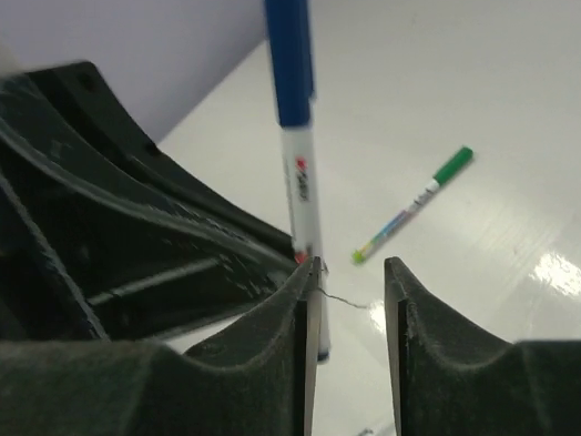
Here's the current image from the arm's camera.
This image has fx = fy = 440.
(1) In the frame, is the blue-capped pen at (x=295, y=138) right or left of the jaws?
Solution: left
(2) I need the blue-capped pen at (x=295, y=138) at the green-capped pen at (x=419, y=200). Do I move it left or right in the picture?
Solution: right
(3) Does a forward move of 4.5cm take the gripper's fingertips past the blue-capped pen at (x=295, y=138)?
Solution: yes
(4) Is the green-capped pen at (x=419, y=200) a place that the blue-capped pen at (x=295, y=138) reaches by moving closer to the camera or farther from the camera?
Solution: farther
